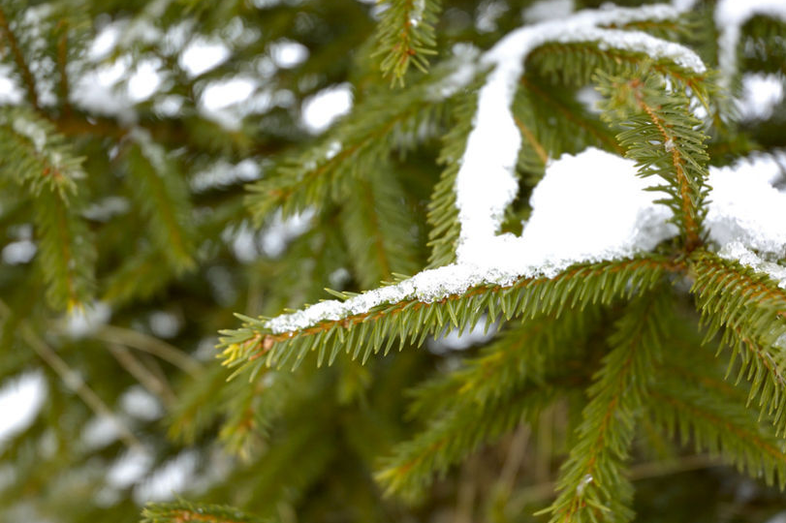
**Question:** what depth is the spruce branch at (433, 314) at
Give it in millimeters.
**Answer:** The spruce branch at (433, 314) sits about 254 mm away.

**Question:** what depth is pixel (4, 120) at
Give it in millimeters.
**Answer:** Pixel (4, 120) sits about 363 mm away.

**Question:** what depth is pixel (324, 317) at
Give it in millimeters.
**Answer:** Pixel (324, 317) sits about 249 mm away.

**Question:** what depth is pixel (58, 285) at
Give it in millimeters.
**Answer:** Pixel (58, 285) sits about 373 mm away.

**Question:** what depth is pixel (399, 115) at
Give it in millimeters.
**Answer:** Pixel (399, 115) sits about 356 mm away.

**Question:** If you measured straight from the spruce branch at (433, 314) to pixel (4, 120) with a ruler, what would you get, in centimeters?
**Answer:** approx 24 cm

